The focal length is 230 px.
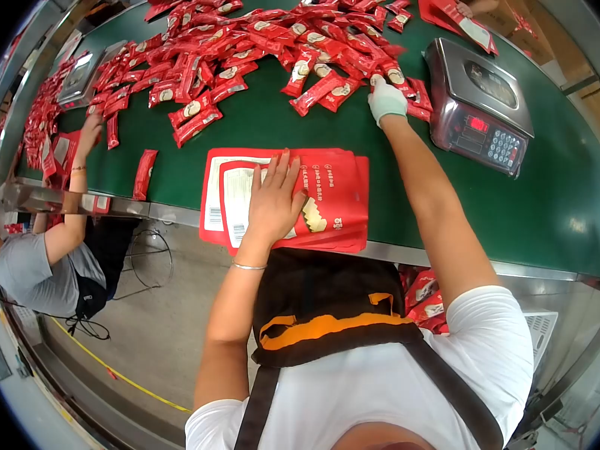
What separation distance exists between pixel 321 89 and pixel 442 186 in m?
0.342

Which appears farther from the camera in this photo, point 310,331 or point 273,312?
point 273,312

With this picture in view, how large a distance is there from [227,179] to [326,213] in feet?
0.702

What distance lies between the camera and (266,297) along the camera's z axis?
549 millimetres

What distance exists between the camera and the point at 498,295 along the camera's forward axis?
0.537ft

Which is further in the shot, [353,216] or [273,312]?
[273,312]

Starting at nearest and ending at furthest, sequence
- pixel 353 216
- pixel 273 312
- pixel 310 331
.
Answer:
pixel 310 331
pixel 353 216
pixel 273 312

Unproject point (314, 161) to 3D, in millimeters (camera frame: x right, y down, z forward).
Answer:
(28, -128, 450)

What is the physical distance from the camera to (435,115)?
0.438 meters

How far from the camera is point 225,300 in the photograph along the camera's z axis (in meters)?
0.364

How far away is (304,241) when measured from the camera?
456mm

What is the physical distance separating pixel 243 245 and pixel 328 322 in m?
0.192

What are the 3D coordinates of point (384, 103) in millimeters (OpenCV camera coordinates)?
(176, -258, 413)

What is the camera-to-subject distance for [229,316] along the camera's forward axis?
35.2cm

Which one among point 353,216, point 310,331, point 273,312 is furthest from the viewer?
point 273,312

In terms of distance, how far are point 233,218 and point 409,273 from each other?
534 millimetres

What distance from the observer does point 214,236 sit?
0.477 m

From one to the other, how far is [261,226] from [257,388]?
25.8 cm

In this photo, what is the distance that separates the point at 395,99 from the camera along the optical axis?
407 millimetres

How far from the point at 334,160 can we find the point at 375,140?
0.417ft

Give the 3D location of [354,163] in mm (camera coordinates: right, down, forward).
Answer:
(113, -127, 455)

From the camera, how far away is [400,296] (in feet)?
1.736
